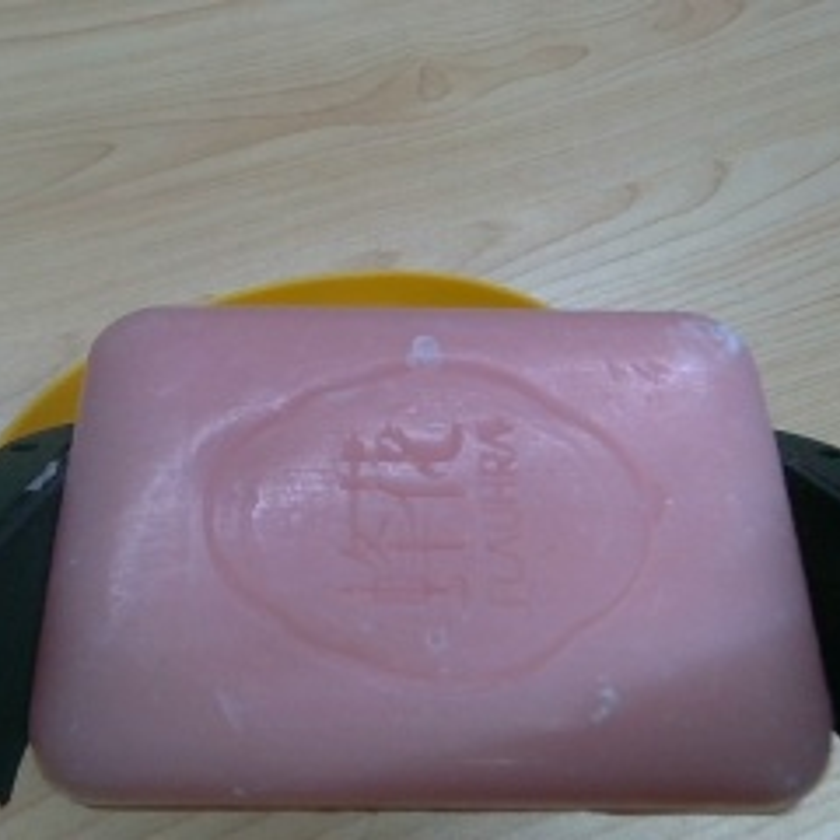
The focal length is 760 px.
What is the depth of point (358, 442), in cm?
7.8
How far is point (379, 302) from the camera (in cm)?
15.5
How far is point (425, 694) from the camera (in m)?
0.069
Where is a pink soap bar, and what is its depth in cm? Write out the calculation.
Pixel: (425, 593)
Edge pixels: (58, 556), (797, 561)
Span in the image = √((797 - 58)² + (561 - 556)²) = 739 px
Actual span ≈ 7.5 cm
Distance from the camera = focal length · actual span / span in the image = 760 · 7.5 / 739 = 7.7 cm
